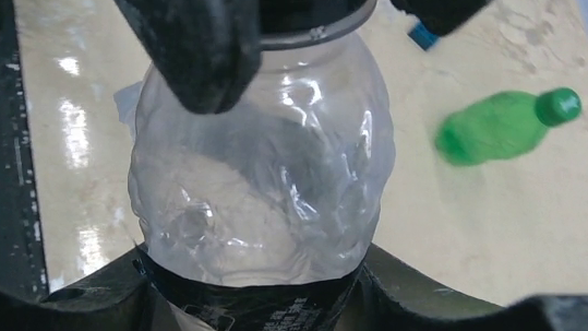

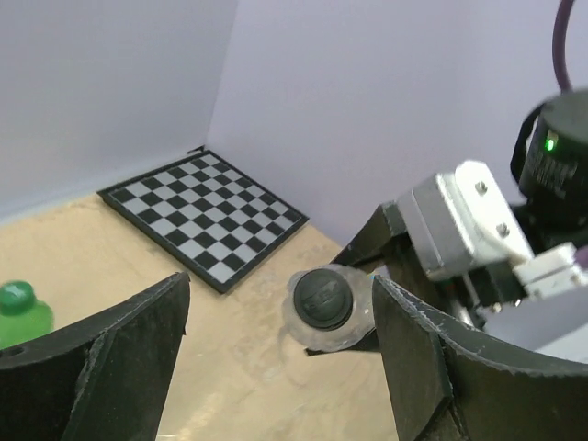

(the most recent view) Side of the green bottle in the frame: left.
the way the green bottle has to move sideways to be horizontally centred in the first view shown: left.
